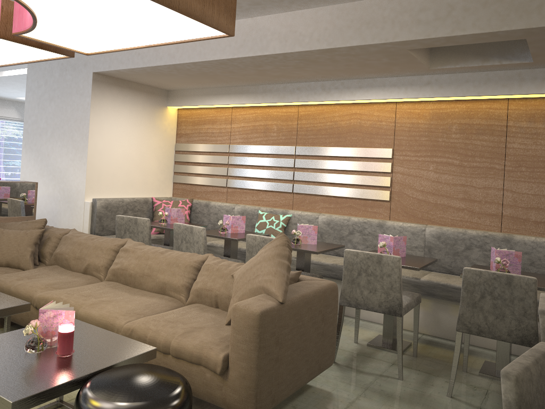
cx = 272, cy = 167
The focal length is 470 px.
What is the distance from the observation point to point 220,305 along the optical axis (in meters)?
2.78

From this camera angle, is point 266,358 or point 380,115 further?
point 380,115

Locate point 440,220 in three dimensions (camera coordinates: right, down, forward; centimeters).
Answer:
(151, 48, 424)

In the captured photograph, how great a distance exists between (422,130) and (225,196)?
240cm

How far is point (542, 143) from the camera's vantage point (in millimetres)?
3835

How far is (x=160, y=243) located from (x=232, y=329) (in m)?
3.22

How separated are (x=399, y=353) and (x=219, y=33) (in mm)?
2198

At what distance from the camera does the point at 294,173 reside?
5080 mm

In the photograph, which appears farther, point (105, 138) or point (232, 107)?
point (232, 107)

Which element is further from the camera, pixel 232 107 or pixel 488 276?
pixel 232 107

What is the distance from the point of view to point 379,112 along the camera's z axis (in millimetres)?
4594

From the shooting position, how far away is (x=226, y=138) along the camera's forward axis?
18.4 feet

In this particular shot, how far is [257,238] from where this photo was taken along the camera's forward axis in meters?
3.51

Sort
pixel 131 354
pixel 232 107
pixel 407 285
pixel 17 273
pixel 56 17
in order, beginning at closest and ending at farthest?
pixel 131 354
pixel 56 17
pixel 17 273
pixel 407 285
pixel 232 107

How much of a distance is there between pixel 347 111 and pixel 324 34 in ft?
4.55

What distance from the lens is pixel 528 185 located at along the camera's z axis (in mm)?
3878

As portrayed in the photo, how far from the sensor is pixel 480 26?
2921mm

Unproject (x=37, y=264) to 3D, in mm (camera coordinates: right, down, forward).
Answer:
(-1859, 766, 3722)

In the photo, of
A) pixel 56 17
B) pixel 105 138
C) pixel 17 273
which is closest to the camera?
pixel 56 17

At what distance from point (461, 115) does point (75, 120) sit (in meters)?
3.92

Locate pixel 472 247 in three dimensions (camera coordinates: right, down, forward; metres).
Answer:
(1.67, 0.67, 3.92)

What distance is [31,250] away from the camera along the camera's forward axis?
365cm

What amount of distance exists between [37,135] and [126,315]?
3622 millimetres
